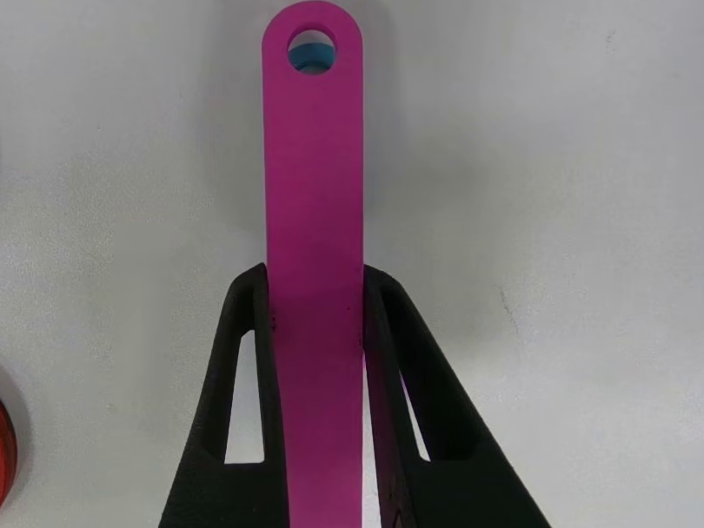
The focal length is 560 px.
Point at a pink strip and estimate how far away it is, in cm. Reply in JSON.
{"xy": [313, 102], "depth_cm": 10.5}
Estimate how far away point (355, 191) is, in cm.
11.0
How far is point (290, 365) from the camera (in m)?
0.120
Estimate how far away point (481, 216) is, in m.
0.133
